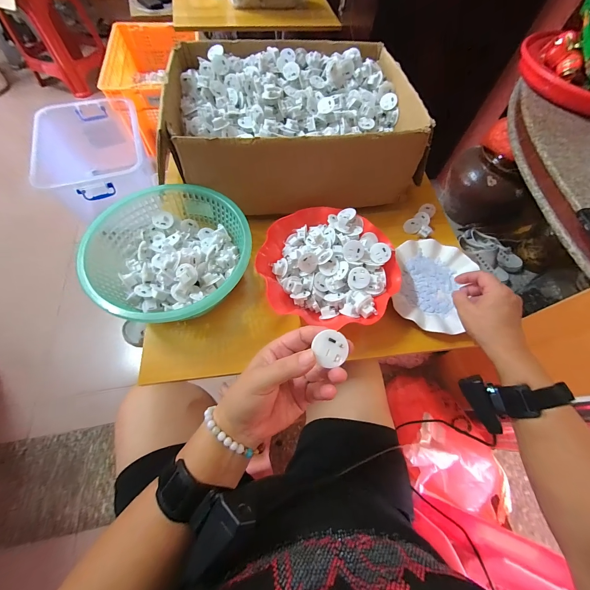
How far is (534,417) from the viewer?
303mm

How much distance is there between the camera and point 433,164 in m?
1.360

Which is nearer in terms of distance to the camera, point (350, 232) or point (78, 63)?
point (350, 232)

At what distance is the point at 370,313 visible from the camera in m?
0.396

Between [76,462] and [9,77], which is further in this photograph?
[9,77]

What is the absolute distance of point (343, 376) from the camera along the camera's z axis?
231mm

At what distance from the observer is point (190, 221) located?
1.612 ft

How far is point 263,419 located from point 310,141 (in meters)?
0.396

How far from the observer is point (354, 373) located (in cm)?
49.6

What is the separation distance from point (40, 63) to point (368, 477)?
2.459 metres

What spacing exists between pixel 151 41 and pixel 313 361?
77.74 inches

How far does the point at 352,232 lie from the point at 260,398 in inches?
12.25

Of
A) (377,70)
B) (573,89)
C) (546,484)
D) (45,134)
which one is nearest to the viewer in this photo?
(546,484)

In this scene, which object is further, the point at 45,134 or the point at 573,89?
the point at 45,134

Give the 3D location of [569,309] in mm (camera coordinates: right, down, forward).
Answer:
(549, 28, 525)

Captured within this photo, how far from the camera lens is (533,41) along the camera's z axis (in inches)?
26.75

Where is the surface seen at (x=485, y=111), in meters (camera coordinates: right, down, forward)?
(0.767, -0.741, 1.049)

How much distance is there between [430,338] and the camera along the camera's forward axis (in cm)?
44.7

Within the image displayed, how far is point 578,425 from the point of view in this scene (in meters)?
0.284

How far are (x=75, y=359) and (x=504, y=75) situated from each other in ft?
6.112

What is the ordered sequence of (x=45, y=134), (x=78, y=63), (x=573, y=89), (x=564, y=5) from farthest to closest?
(x=78, y=63) > (x=45, y=134) > (x=564, y=5) > (x=573, y=89)

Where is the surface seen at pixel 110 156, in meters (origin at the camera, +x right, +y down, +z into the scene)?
(-0.850, -0.639, 1.237)

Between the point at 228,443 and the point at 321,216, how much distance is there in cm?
37.7
